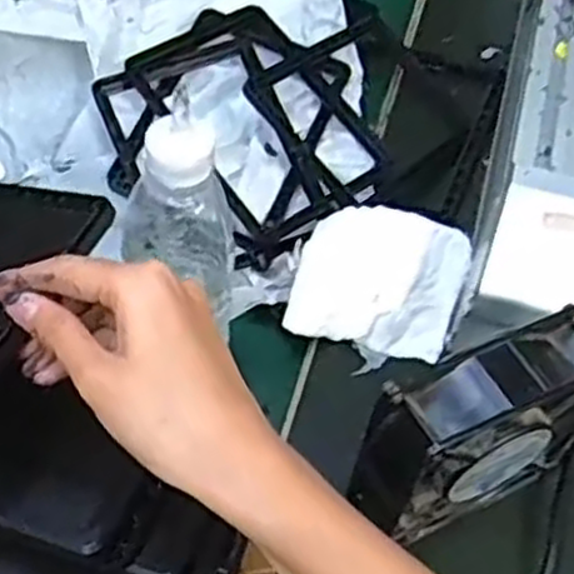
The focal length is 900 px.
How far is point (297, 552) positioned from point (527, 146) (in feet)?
0.95

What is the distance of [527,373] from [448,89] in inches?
13.33

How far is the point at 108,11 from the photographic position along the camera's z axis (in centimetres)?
62.6

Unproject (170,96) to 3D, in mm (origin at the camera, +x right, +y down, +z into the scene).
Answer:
(-82, -133, 637)

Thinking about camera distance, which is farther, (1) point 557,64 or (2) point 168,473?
(1) point 557,64

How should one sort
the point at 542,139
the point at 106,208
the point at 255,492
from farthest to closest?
1. the point at 542,139
2. the point at 106,208
3. the point at 255,492

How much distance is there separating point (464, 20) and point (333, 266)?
35.3 centimetres

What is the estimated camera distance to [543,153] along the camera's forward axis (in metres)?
0.52

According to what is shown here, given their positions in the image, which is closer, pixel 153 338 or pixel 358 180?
pixel 153 338

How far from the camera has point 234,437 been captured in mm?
323

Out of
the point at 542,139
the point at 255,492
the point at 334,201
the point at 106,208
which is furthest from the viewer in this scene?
the point at 334,201

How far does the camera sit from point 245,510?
325 mm

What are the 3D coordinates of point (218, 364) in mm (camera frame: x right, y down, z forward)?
(-26, 30, 342)

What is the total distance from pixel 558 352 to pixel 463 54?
0.40 metres

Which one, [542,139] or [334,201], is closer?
[542,139]

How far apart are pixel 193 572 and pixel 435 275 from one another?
9.48 inches

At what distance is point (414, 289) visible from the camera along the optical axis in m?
0.57

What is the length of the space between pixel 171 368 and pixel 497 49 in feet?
1.71

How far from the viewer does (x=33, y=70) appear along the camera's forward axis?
662 mm

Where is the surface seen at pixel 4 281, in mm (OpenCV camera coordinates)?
(-119, -2, 374)

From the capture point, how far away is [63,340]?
1.162 ft

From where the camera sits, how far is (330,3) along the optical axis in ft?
2.22

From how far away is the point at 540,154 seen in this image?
1.710 feet
